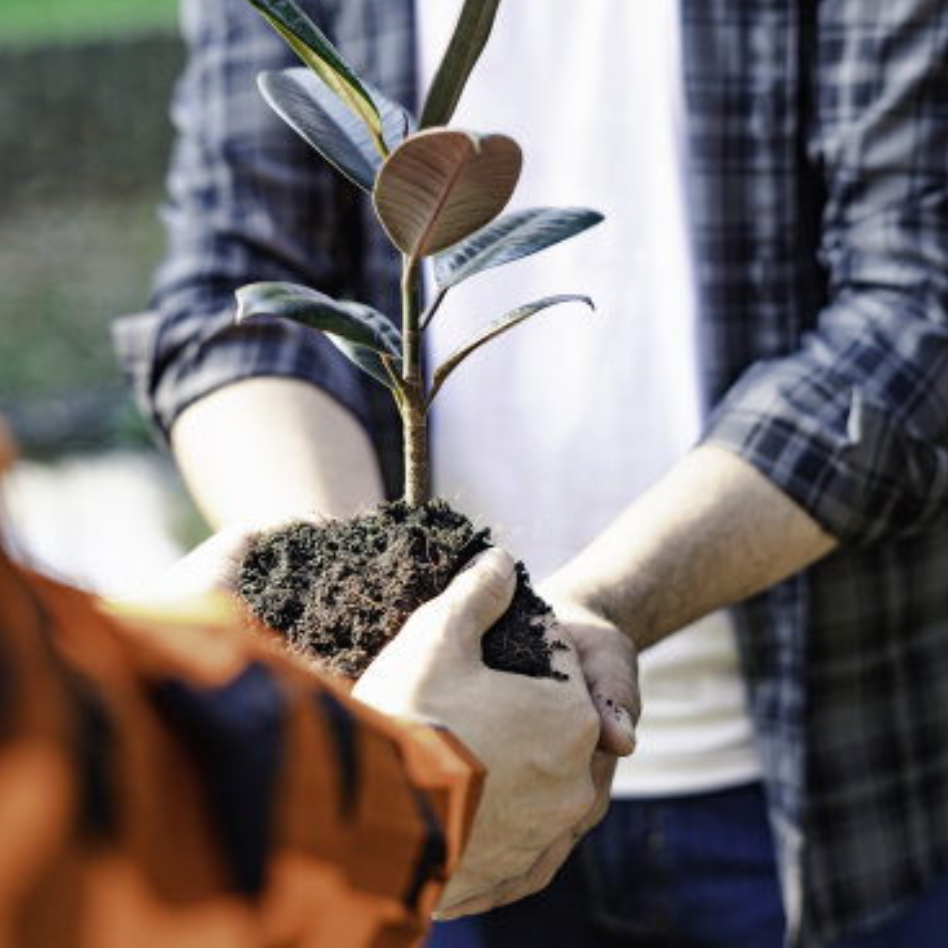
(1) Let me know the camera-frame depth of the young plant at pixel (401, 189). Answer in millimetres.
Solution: Roughly 1043 millimetres from the viewpoint.
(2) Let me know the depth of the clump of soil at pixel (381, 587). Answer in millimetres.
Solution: Roughly 1070 millimetres from the viewpoint.
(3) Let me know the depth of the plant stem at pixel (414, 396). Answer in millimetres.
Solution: Roughly 1115 millimetres from the viewpoint.
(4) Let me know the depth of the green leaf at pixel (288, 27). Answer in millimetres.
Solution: Roughly 1049 millimetres from the viewpoint.
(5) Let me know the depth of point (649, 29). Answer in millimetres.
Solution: Roughly 1320 millimetres from the viewpoint.
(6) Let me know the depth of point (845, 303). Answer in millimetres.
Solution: Roughly 1296 millimetres from the viewpoint.
